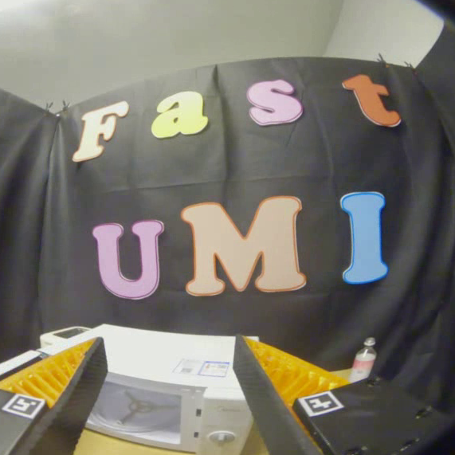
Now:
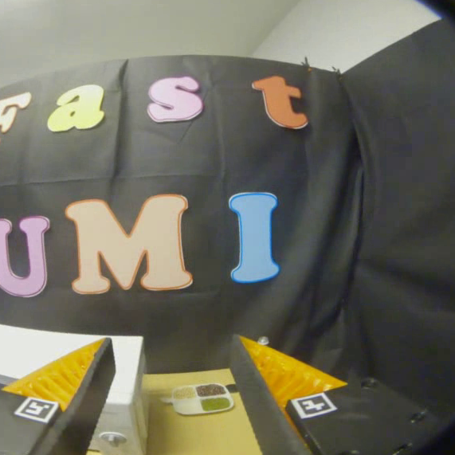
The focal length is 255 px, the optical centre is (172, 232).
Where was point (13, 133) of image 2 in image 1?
[117, 141]
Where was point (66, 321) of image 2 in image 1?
[180, 323]
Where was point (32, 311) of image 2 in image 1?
[145, 312]
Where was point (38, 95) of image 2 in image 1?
[135, 103]
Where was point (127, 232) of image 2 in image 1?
[243, 234]
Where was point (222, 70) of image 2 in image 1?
[311, 71]
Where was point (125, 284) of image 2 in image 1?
[239, 286]
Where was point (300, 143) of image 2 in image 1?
[398, 141]
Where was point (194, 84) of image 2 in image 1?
[288, 86]
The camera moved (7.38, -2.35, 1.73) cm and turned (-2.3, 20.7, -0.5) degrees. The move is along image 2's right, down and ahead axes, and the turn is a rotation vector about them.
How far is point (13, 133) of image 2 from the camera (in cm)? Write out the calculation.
Same point in image 1: (117, 141)
Lens distortion: too large to triangulate
Depth ≈ 73.8 cm
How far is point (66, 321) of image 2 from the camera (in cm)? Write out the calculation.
Same point in image 1: (180, 323)
Lens distortion: too large to triangulate
Depth ≈ 74.2 cm
